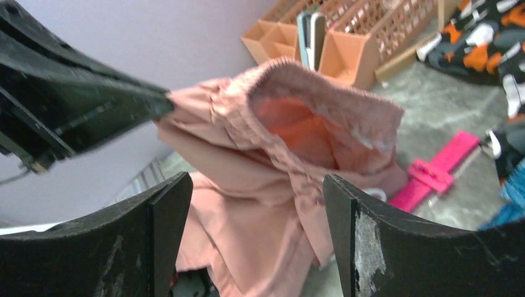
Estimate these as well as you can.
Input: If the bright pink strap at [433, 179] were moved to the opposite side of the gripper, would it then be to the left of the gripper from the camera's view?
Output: Yes.
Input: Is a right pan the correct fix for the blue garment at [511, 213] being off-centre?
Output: Yes.
